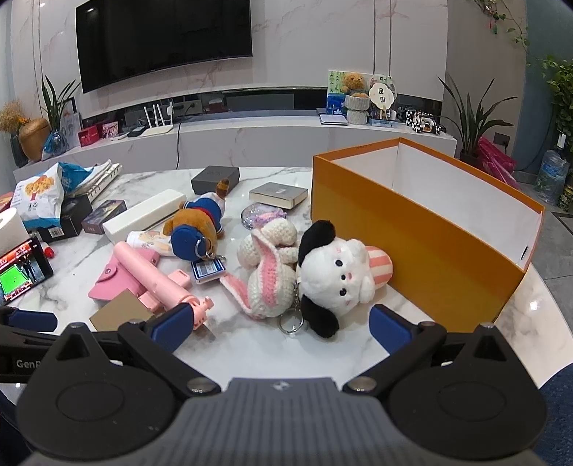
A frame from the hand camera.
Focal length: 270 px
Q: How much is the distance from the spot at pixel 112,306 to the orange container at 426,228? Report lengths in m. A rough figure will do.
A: 0.33 m
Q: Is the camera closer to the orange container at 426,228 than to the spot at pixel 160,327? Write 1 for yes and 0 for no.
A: 0
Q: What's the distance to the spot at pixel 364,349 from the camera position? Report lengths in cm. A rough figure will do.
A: The camera is 25 cm from the spot at pixel 364,349.
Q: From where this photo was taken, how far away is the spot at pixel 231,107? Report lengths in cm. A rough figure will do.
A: About 153 cm.
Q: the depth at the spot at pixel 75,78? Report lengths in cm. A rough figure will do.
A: Its depth is about 129 cm.
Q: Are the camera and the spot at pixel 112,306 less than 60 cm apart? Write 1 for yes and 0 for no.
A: 1
